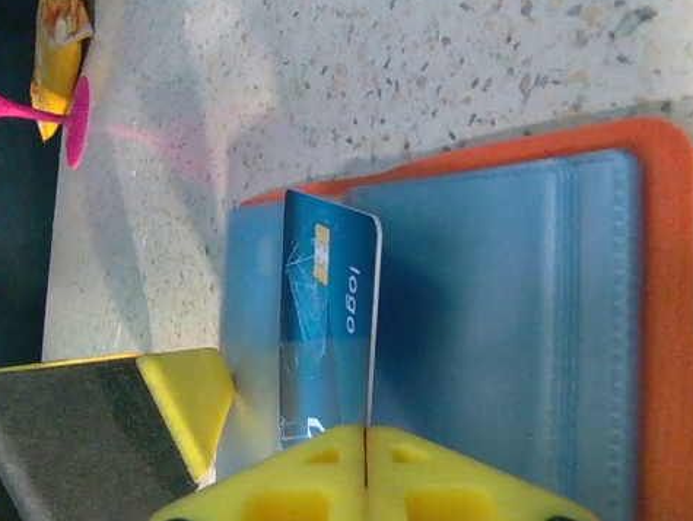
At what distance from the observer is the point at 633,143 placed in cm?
7.9

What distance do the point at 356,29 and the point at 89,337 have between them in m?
0.30

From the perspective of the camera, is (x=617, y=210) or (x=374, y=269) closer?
(x=617, y=210)

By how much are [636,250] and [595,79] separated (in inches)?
1.24

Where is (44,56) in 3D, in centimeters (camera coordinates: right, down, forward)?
(-26.0, -17.6, 48.9)

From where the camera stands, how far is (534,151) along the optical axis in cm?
9.6

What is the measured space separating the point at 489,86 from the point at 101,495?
120 millimetres

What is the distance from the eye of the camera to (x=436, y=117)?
0.394 ft

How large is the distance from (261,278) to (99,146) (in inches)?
11.75

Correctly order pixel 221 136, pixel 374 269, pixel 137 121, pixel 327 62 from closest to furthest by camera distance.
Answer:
1. pixel 374 269
2. pixel 327 62
3. pixel 221 136
4. pixel 137 121

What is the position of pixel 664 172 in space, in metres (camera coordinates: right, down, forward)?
(0.043, -0.012, 0.076)

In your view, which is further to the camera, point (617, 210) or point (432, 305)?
point (432, 305)

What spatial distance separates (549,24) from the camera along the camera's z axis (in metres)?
0.10

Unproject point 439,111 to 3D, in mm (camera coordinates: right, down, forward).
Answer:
(20, -31, 119)

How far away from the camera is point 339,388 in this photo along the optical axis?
10.8 centimetres

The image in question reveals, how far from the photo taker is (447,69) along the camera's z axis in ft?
0.39

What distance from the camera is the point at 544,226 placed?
0.276 ft

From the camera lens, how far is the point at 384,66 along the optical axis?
136mm

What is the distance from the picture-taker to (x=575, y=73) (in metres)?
0.09

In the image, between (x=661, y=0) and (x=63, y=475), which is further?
(x=63, y=475)

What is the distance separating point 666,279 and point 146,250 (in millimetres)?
254

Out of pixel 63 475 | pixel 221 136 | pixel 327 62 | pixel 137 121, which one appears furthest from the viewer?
pixel 137 121

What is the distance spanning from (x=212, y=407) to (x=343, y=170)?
0.237 feet
